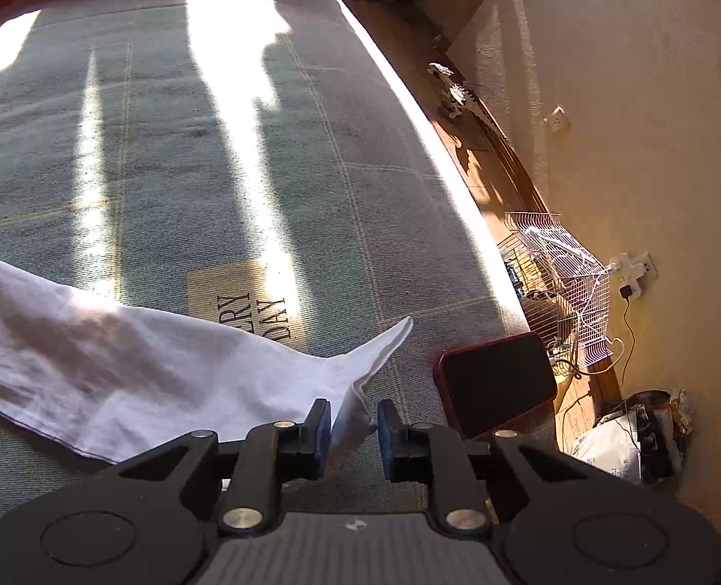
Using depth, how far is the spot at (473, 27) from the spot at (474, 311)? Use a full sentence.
Measured point to point, the spot at (473, 27) and the spot at (474, 311) are 157.9 cm apart.
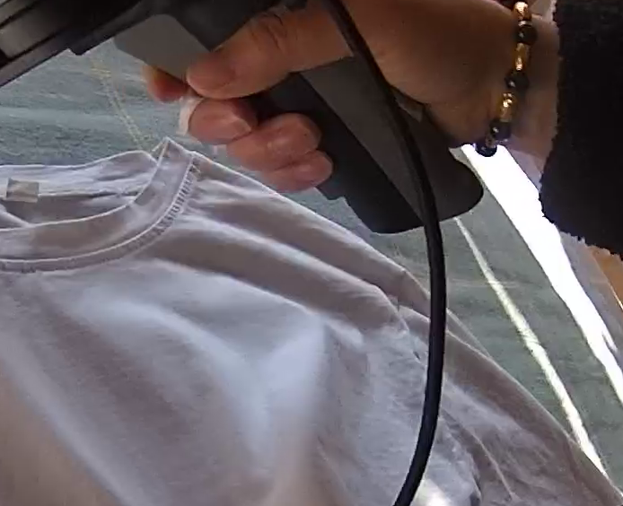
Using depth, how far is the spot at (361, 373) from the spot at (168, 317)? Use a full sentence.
Measured point to point, the spot at (361, 373) and the spot at (168, 317) are 10.7 cm apart.
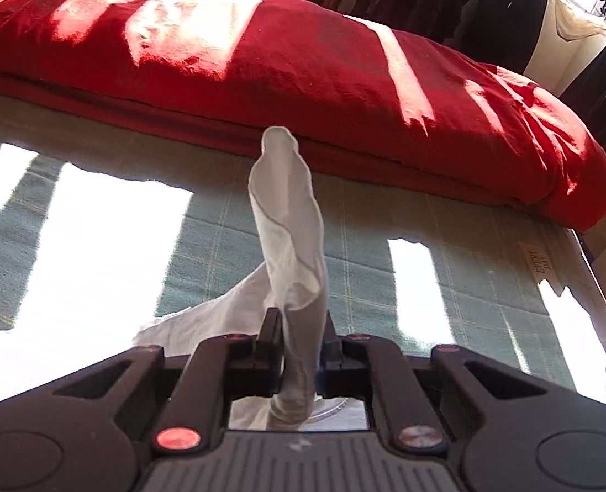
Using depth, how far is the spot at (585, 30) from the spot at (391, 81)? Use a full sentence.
Measured point to point, the spot at (585, 30) and the spot at (391, 81) are 195.0 cm apart.
